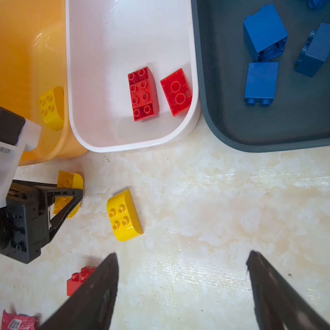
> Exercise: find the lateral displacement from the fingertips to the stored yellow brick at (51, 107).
20.5 centimeters to the left
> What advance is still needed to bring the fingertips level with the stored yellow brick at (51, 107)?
23.3 centimeters
